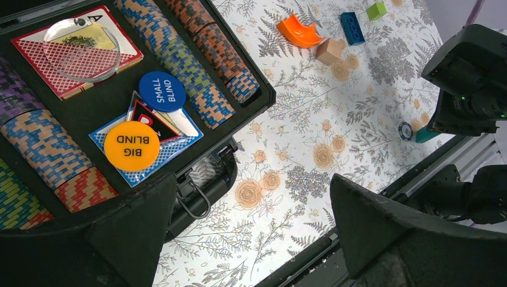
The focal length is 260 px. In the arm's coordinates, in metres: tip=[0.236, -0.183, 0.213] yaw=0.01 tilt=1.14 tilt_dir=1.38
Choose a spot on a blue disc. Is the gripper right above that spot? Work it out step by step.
Blue disc: at (162, 92)
Going straight down, the gripper lands at: (193, 191)
Gap right in the image ≈ -0.045 m
Gap up in the image ≈ 0.098 m
Image right, in the arm's axes = (cos(yaw), sin(yaw)) = (cos(0.01), sin(0.01)) = (1.000, 0.010)
Image up, in the arm's axes = (-sin(yaw), cos(yaw)) = (-0.010, 1.000)
Move = gap right · image right + gap up · image up = -0.045 · (1.000, 0.010) + 0.098 · (-0.010, 1.000) = (-0.046, 0.098) m
Goal = tip + move = (0.236, -0.183) + (-0.046, 0.098) = (0.190, -0.085) m
Length of the move = √((-0.046)² + 0.098²) = 0.108 m
Lined up (within 0.02 m)? 0.108 ≥ 0.02, so no
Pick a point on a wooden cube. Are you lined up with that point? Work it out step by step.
Wooden cube: at (330, 50)
Going straight down, the gripper lands at: (193, 191)
Gap right in the image ≈ 0.214 m
Gap up in the image ≈ 0.239 m
Image right, in the arm's axes = (cos(yaw), sin(yaw)) = (cos(0.01), sin(0.01)) = (1.000, 0.010)
Image up, in the arm's axes = (-sin(yaw), cos(yaw)) = (-0.010, 1.000)
Move = gap right · image right + gap up · image up = 0.214 · (1.000, 0.010) + 0.239 · (-0.010, 1.000) = (0.212, 0.241) m
Goal = tip + move = (0.236, -0.183) + (0.212, 0.241) = (0.448, 0.058) m
Length of the move = √(0.212² + 0.241²) = 0.321 m
Lined up (within 0.02 m)? 0.321 ≥ 0.02, so no
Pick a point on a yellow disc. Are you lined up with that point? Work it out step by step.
Yellow disc: at (133, 143)
Going straight down, the gripper lands at: (193, 191)
Gap right in the image ≈ -0.068 m
Gap up in the image ≈ 0.041 m
Image right, in the arm's axes = (cos(yaw), sin(yaw)) = (cos(0.01), sin(0.01)) = (1.000, 0.010)
Image up, in the arm's axes = (-sin(yaw), cos(yaw)) = (-0.010, 1.000)
Move = gap right · image right + gap up · image up = -0.068 · (1.000, 0.010) + 0.041 · (-0.010, 1.000) = (-0.068, 0.040) m
Goal = tip + move = (0.236, -0.183) + (-0.068, 0.040) = (0.168, -0.143) m
Length of the move = √((-0.068)² + 0.040²) = 0.079 m
Lined up (within 0.02 m)? 0.079 ≥ 0.02, so no
